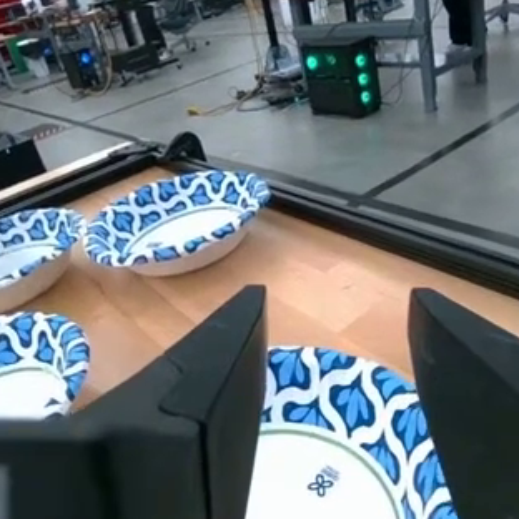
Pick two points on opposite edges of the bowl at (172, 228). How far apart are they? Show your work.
Actual size ≈ 16.4 cm
Edges: (87, 247), (265, 203)
Size in pixels = √((265 - 87)² + (247 - 203)²) = 183 px
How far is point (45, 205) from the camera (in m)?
0.72
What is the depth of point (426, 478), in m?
0.24
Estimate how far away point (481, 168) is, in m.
2.56
